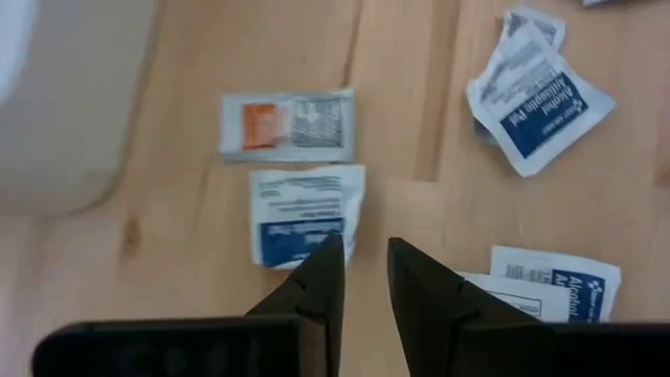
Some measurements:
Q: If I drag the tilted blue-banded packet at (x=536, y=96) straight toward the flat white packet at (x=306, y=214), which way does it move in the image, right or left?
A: left
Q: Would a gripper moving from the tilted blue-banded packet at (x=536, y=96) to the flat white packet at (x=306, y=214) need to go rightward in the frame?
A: no
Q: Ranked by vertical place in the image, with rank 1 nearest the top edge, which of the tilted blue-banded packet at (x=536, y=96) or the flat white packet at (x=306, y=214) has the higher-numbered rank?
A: the flat white packet
